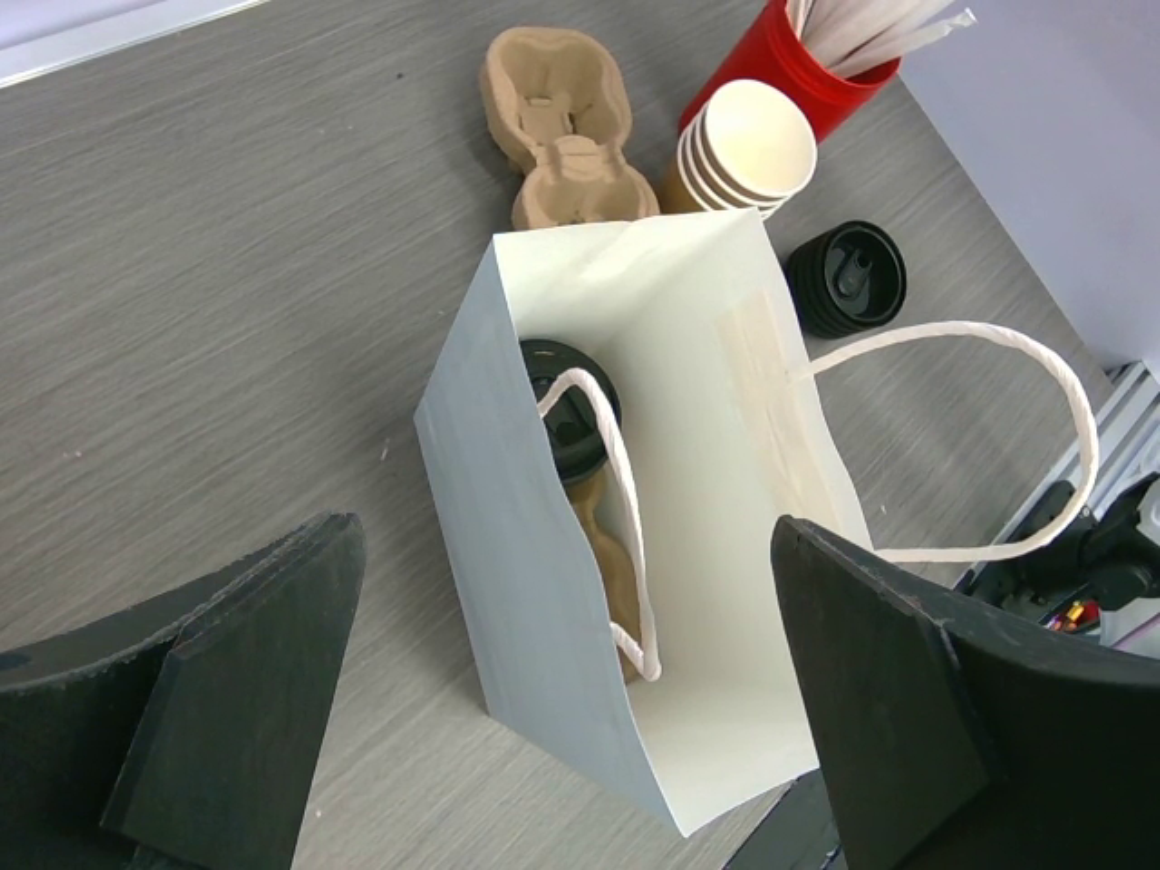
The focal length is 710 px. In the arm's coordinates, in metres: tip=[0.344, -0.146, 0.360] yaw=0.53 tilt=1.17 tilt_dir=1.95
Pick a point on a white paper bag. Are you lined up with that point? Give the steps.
White paper bag: pixel (678, 303)
Where the gripper would land, going straight down: (401, 599)
Offset right in the picture ≈ 0.104 m
Offset up in the picture ≈ 0.132 m
Picture right, in the arm's axes = (cos(yaw), sin(yaw)) = (cos(0.53), sin(0.53)) = (0.863, 0.506)
Picture up, in the arm's axes = (-sin(yaw), cos(yaw)) = (-0.506, 0.863)
Move = offset right × picture right + offset up × picture up = 0.104 × (0.863, 0.506) + 0.132 × (-0.506, 0.863) = (0.023, 0.167) m
Target = tip + move = (0.344, -0.146) + (0.023, 0.167) = (0.367, 0.021) m
Distance to move = √(0.023² + 0.167²) = 0.169 m
Lined up (within 0.02 m)? 0.169 ≥ 0.02, so no
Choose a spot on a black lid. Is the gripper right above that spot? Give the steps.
Black lid: pixel (573, 435)
Where the gripper would land, going straight down: (401, 599)
Offset right in the picture ≈ 0.073 m
Offset up in the picture ≈ 0.081 m
Picture right, in the arm's axes = (cos(yaw), sin(yaw)) = (cos(0.53), sin(0.53)) = (0.863, 0.506)
Picture up, in the arm's axes = (-sin(yaw), cos(yaw)) = (-0.506, 0.863)
Move = offset right × picture right + offset up × picture up = 0.073 × (0.863, 0.506) + 0.081 × (-0.506, 0.863) = (0.022, 0.107) m
Target = tip + move = (0.344, -0.146) + (0.022, 0.107) = (0.366, -0.039) m
Distance to move = √(0.022² + 0.107²) = 0.109 m
Lined up (within 0.02 m)? 0.109 ≥ 0.02, so no
